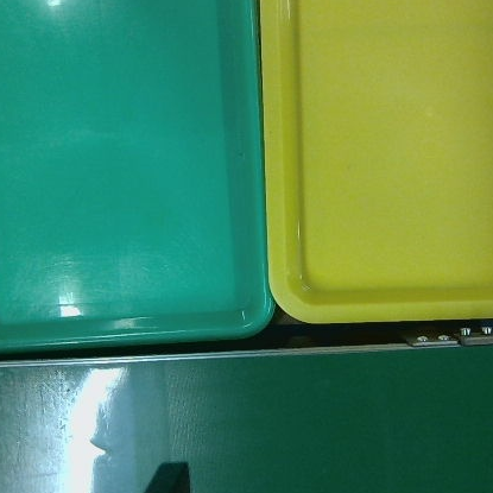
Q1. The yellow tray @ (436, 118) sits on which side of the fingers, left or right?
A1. right

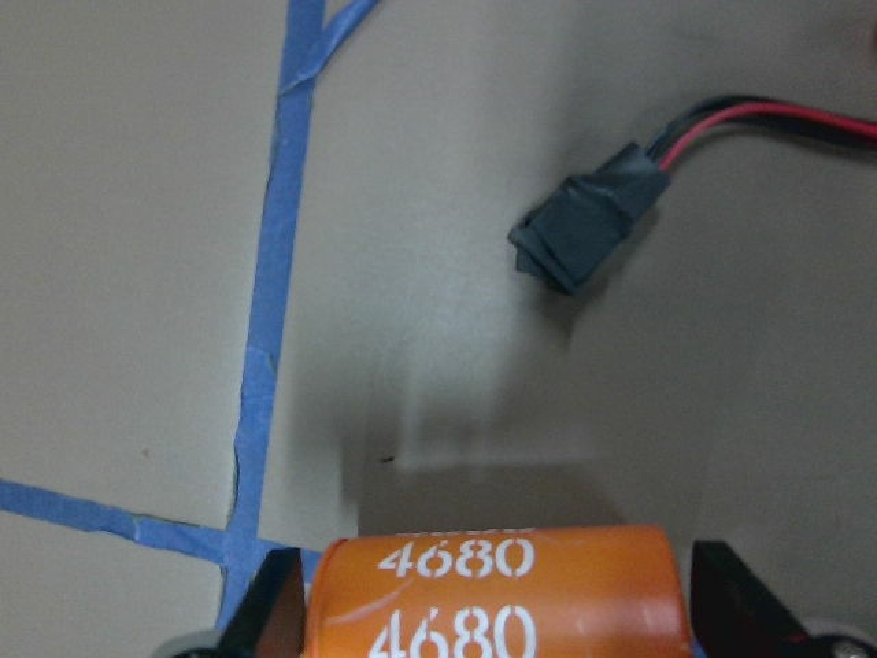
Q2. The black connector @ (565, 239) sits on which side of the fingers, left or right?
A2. right

